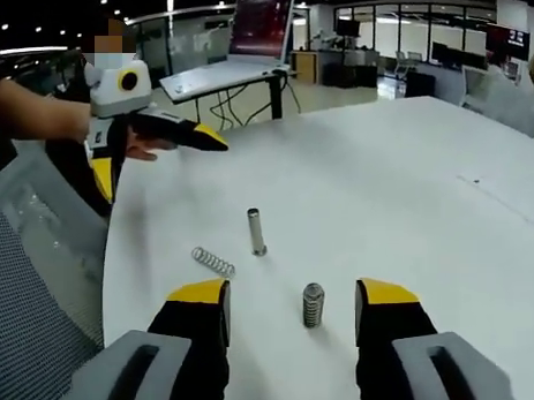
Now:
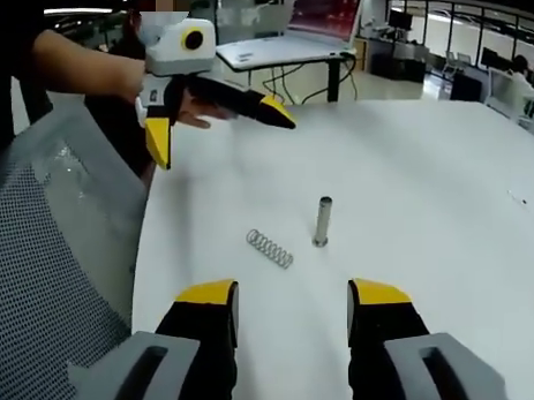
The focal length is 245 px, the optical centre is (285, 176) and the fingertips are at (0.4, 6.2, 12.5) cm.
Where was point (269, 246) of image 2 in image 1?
[213, 260]
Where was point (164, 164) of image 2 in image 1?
[110, 199]
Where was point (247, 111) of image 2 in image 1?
[184, 140]
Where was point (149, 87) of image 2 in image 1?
[94, 129]
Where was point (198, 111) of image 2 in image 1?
[144, 145]
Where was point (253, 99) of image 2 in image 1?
[187, 129]
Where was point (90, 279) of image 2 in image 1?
[64, 309]
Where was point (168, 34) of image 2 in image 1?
[107, 77]
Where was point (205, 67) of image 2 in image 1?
[143, 104]
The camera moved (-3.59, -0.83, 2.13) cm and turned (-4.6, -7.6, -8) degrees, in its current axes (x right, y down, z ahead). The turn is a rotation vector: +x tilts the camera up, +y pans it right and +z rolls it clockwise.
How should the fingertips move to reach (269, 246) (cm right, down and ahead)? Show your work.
Match in image 1: (213, 260)
Lens distortion: too large to triangulate
Depth by eye ~ 23.4 cm
Right of the camera = (x - centre x) * depth / focal length = (269 - 285) * 23.4 / 245 = -1.5 cm
Down from the camera = (y - centre y) * depth / focal length = (246 - 176) * 23.4 / 245 = 6.7 cm
From the fingertips = (right, down, depth) - fingertips = (-1.5, 6.7, 23.4) - (0.4, 6.2, 12.5) = (-1.9, 0.5, 10.9) cm
Between the fingers? no
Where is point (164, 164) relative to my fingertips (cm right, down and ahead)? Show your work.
Match in image 1: (110, 199)
Lens distortion: too large to triangulate
Depth by eye ~ 17.1 cm
Right of the camera ~ -9.2 cm
Down from the camera ~ -0.9 cm
From the fingertips = (right, down, depth) - fingertips = (-9.2, -0.9, 17.1) - (0.4, 6.2, 12.5) = (-9.6, -7.1, 4.6) cm
Between the fingers? no
